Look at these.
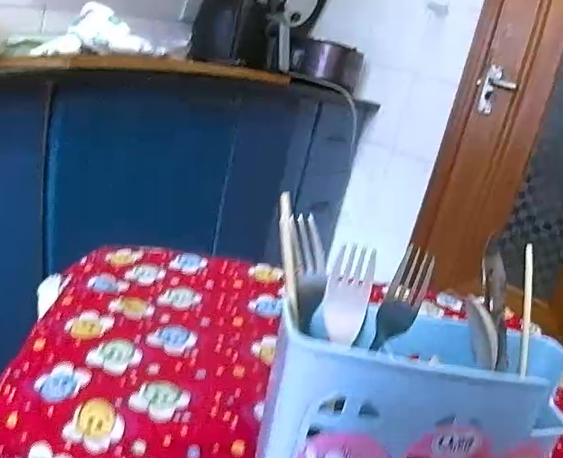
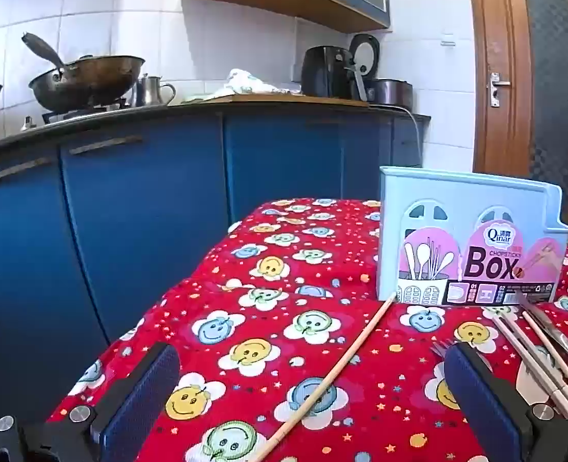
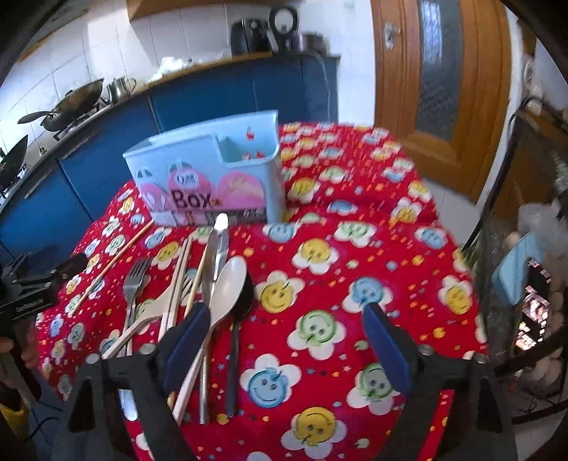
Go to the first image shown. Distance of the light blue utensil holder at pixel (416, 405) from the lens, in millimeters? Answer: 204mm
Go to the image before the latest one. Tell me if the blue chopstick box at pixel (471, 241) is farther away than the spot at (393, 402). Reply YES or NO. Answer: YES
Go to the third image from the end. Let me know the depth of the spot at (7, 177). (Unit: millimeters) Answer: 560mm
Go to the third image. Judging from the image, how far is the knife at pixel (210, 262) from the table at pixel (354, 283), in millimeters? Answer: 132mm
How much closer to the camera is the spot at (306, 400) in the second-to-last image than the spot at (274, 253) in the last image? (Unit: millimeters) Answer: 47mm
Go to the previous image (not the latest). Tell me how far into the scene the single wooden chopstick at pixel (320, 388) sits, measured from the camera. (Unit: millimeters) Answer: 162mm
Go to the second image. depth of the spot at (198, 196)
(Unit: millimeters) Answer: 706mm
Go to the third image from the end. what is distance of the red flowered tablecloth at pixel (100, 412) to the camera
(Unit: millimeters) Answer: 268mm
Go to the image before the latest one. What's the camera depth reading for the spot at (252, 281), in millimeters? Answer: 309mm
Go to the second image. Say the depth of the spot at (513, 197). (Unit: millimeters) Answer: 203mm
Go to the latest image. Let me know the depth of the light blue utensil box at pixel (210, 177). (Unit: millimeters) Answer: 200mm
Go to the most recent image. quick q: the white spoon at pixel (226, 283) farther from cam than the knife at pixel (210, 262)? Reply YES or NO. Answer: NO
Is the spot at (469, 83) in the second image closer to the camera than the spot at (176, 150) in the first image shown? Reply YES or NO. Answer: NO
